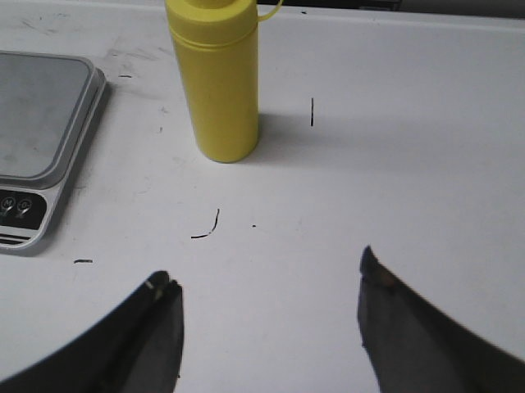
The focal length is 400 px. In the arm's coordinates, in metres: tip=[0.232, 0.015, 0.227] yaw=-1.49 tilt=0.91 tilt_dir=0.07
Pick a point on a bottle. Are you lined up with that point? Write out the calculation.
Bottle: at (214, 32)
Spot straight below the gripper: (271, 381)
Gap right in the picture: about -0.030 m
Gap up in the picture: about 0.186 m
Picture right, in the arm's axes = (cos(yaw), sin(yaw)) = (cos(-1.49), sin(-1.49)) = (0.081, -0.997)
Picture up, in the arm's axes = (-sin(yaw), cos(yaw)) = (0.997, 0.081)
Move = gap right * picture right + gap up * picture up = -0.030 * (0.081, -0.997) + 0.186 * (0.997, 0.081) = (0.183, 0.045) m
New position = tip + move = (0.232, 0.015) + (0.183, 0.045) = (0.415, 0.060) m
Distance to move = sqrt(0.183^2 + 0.045^2) = 0.188 m
Lined up (within 0.02 m)? 0.188 >= 0.02, so no
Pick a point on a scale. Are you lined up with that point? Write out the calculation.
Scale: at (50, 93)
Spot straight below the gripper: (271, 381)
Gap right in the picture: about -0.201 m
Gap up in the picture: about 0.245 m
Picture right, in the arm's axes = (cos(yaw), sin(yaw)) = (cos(-1.49), sin(-1.49)) = (0.081, -0.997)
Picture up, in the arm's axes = (-sin(yaw), cos(yaw)) = (0.997, 0.081)
Move = gap right * picture right + gap up * picture up = -0.201 * (0.081, -0.997) + 0.245 * (0.997, 0.081) = (0.228, 0.220) m
New position = tip + move = (0.232, 0.015) + (0.228, 0.220) = (0.460, 0.235) m
Distance to move = sqrt(0.228^2 + 0.220^2) = 0.317 m
Lined up (within 0.02 m)? 0.317 >= 0.02, so no
